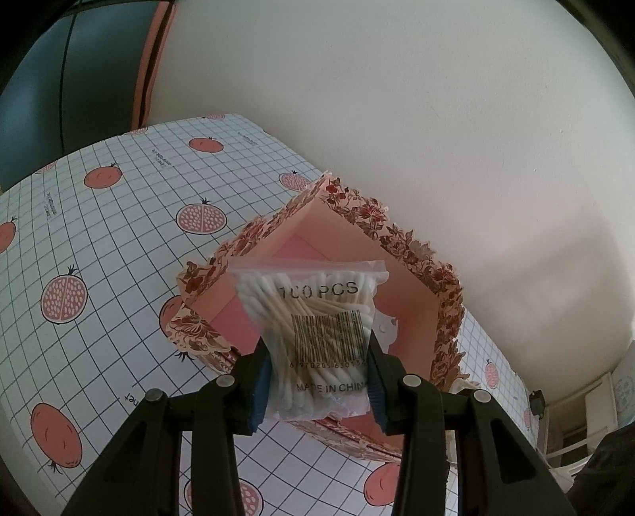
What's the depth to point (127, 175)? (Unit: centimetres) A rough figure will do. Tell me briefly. The z-distance from the camera to point (127, 175) is 28 cm.
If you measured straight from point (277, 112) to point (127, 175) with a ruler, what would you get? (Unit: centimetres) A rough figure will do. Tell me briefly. As the crow flies, point (277, 112) to point (127, 175) is 44 cm.
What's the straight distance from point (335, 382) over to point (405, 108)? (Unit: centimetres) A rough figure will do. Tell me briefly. Point (335, 382) and point (405, 108) sit about 53 cm from each other.
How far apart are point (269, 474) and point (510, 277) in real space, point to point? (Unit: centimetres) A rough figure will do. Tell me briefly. Point (510, 277) lies at a distance from point (269, 474) of about 59 cm.
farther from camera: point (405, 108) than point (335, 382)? yes
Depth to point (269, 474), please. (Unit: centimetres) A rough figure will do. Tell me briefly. Along the camera's viewing axis, point (269, 474) is 17 cm out.
